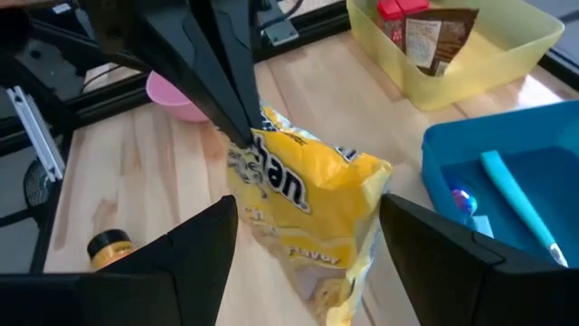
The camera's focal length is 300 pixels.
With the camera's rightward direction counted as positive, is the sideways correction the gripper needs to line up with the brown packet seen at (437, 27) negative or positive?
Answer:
positive
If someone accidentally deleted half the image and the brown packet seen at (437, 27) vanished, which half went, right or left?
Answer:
right
